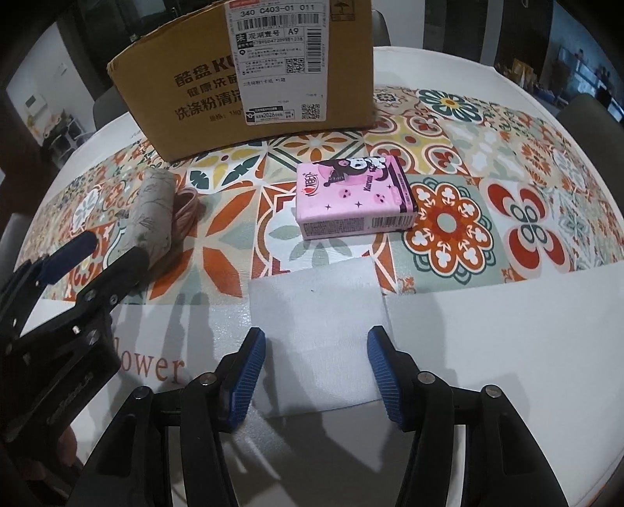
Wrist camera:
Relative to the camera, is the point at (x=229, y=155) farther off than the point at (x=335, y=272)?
Yes

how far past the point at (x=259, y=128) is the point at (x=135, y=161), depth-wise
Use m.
0.056

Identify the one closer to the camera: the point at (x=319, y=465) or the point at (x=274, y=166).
point at (x=319, y=465)

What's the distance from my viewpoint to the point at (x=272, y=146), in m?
0.203

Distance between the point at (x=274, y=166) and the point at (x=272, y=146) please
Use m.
0.031

